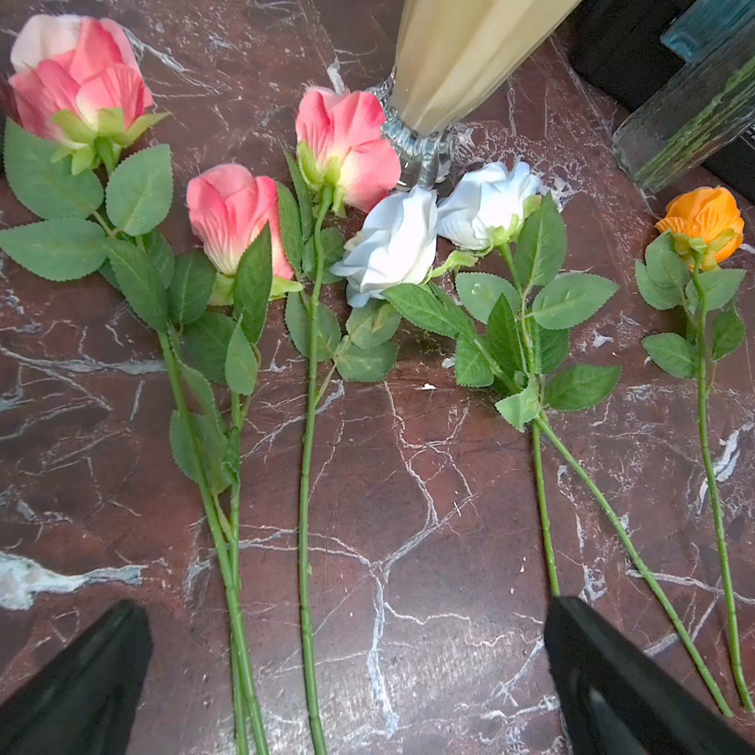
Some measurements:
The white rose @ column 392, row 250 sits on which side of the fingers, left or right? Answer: right
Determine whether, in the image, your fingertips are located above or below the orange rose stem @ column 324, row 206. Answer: below
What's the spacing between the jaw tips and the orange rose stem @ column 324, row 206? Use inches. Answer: 10 inches
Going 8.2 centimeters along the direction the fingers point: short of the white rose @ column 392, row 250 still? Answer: yes
